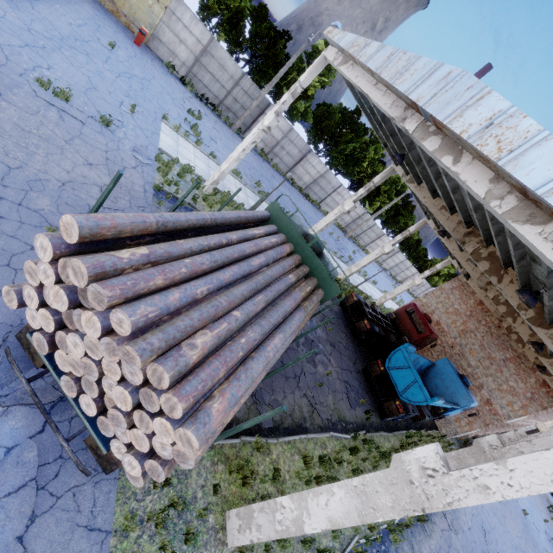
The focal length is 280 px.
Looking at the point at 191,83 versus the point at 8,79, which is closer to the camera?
the point at 8,79

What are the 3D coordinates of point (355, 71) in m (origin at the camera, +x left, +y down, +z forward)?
(-2.54, -6.59, 8.88)

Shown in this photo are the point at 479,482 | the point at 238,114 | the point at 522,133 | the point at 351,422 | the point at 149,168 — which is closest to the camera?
the point at 479,482

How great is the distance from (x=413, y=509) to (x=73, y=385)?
5066 millimetres

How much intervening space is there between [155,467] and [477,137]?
7.22m

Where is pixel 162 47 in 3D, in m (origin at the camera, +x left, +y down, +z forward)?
(8.05, -16.08, 19.45)

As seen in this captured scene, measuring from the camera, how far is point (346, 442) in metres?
11.0

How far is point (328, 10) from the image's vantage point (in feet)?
241

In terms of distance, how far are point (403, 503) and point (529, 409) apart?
20.9 meters

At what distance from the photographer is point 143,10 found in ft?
58.7

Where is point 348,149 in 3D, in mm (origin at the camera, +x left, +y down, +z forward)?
(-8603, -15094, 32969)

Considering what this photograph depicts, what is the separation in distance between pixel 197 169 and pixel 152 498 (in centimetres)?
1368

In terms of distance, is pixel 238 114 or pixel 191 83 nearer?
pixel 191 83

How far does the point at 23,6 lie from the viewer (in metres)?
11.0

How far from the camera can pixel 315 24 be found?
244 ft

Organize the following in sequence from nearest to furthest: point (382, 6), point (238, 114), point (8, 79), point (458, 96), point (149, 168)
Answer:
1. point (458, 96)
2. point (8, 79)
3. point (149, 168)
4. point (238, 114)
5. point (382, 6)

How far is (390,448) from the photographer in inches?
500

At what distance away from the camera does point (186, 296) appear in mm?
3885

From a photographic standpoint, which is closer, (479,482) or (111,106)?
(479,482)

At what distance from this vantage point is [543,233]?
4.20 m

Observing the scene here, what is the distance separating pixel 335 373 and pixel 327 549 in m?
7.00

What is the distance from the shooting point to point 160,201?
10375mm

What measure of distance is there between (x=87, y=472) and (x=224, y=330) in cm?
305
